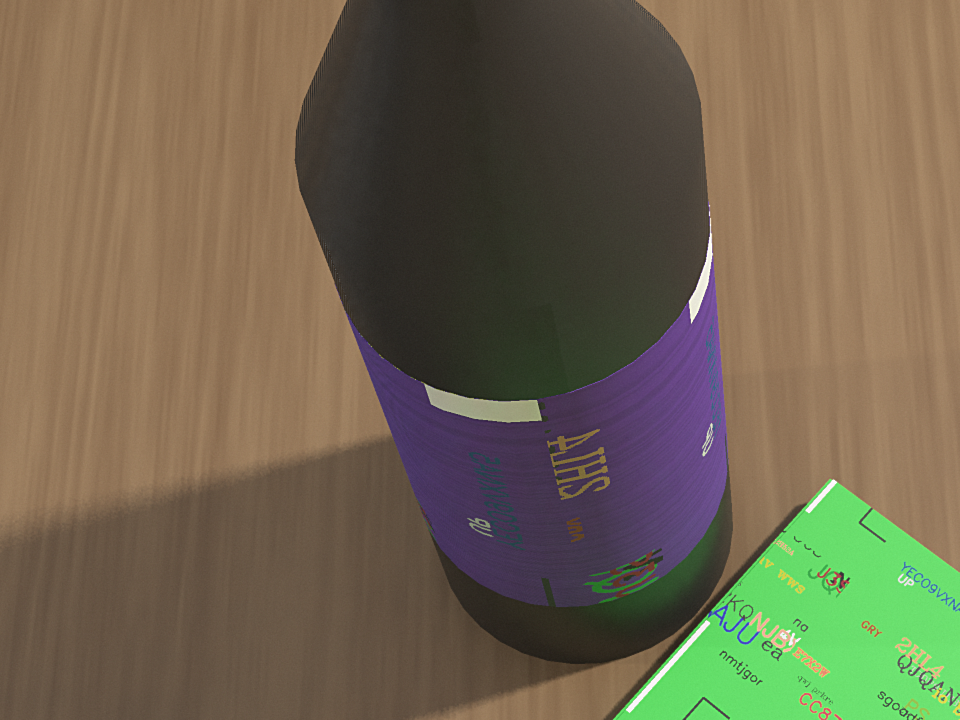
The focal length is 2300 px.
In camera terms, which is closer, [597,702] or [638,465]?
[638,465]

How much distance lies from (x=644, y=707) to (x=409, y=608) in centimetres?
6.9

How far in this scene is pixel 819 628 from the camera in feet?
1.824

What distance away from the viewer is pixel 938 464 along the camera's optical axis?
58.4 centimetres

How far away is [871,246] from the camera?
61.5cm

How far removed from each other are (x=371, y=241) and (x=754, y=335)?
220 mm

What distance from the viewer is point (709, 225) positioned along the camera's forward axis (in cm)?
44.9

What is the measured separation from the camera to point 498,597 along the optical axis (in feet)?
1.785

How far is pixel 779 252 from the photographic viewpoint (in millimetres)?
618

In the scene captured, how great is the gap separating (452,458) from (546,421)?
3.3 centimetres

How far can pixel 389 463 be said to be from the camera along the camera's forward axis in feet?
1.982

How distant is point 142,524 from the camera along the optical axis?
0.605 metres

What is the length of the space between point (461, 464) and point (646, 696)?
109mm

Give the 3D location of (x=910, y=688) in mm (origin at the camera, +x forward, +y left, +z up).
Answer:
(546, -102, -78)

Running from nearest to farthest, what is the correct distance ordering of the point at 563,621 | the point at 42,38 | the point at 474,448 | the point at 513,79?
the point at 513,79 → the point at 474,448 → the point at 563,621 → the point at 42,38

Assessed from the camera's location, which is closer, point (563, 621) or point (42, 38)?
point (563, 621)

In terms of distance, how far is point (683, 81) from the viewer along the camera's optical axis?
417 mm

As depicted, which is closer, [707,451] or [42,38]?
[707,451]

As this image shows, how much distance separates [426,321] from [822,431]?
203 mm

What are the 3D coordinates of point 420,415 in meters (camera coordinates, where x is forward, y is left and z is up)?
(0.461, 0.012, -0.011)

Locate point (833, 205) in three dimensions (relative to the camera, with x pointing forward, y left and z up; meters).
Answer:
(0.622, -0.096, 0.042)

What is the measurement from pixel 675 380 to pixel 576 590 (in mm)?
83

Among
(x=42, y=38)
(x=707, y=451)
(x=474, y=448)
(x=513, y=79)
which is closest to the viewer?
(x=513, y=79)
